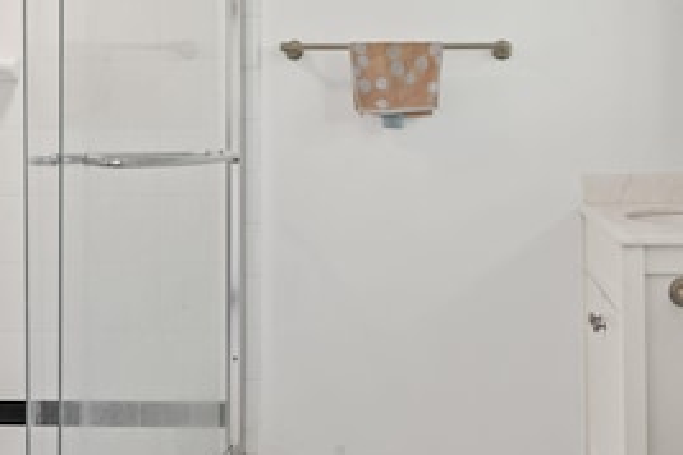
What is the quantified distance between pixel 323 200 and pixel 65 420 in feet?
2.97

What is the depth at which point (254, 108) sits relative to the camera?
80.2 inches

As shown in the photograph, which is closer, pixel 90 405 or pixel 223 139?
pixel 90 405

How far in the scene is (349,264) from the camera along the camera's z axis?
2.05 m

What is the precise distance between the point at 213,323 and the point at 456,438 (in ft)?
2.42

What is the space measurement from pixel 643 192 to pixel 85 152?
4.50 ft

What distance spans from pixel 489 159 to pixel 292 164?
56 cm

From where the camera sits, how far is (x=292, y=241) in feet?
6.79

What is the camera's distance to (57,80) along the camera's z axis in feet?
4.11

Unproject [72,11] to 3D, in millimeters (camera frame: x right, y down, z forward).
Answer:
(-438, -372, 1276)

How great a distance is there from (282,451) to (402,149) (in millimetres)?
910

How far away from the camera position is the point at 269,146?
2.06 metres

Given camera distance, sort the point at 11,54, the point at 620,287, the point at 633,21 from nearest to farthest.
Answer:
the point at 620,287, the point at 633,21, the point at 11,54

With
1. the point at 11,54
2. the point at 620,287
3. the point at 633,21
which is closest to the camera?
the point at 620,287

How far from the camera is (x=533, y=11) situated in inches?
73.1

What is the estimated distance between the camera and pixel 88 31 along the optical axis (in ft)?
4.33

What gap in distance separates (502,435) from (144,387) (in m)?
0.97

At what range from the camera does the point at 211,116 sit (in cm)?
185

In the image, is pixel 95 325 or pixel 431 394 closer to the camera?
pixel 95 325

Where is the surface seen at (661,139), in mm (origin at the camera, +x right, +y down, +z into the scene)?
(898, -245, 1828)

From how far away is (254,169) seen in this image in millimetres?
2056

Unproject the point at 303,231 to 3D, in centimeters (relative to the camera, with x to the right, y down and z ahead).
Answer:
(-9, 0, 206)

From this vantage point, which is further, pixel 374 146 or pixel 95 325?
pixel 374 146
